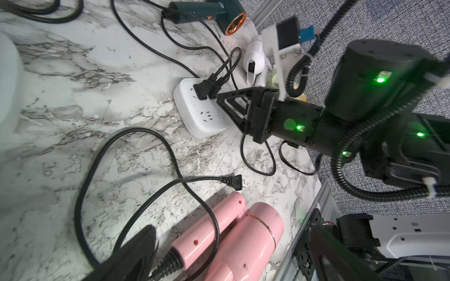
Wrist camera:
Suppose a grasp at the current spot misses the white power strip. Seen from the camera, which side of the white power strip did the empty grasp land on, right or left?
right
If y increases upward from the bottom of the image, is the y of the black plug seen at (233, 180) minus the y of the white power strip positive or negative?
negative
